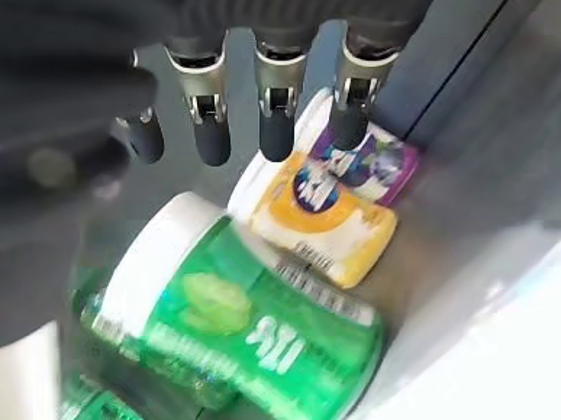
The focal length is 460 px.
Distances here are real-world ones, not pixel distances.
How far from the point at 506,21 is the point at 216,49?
0.255 metres

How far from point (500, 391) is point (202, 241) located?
0.107m

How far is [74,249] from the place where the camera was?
0.213ft

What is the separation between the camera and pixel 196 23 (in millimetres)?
73

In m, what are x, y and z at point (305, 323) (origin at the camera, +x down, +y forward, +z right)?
(0.041, 0.167, 0.009)

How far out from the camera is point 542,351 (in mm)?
103

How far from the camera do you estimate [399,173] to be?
321 millimetres

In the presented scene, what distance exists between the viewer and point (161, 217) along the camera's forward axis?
7.05 inches

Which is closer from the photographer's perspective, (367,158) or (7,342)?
(7,342)

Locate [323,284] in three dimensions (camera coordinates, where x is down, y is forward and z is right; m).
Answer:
(0.030, 0.184, 0.017)

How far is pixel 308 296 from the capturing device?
17.3cm

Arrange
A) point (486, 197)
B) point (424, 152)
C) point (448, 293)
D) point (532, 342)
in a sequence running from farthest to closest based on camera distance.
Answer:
1. point (424, 152)
2. point (486, 197)
3. point (448, 293)
4. point (532, 342)

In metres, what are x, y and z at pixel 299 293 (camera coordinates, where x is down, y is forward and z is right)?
(0.031, 0.172, 0.007)

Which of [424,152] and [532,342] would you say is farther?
[424,152]

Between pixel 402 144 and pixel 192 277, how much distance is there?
0.215 metres

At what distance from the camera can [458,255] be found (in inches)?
6.68

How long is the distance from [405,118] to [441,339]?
0.839ft

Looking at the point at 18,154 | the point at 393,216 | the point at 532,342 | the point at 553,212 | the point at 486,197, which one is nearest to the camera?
the point at 18,154

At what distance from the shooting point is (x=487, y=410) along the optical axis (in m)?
0.111

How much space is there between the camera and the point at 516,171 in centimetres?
17.5

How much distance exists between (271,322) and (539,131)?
122 mm

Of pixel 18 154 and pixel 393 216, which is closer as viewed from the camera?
pixel 18 154

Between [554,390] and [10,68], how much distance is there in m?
0.117
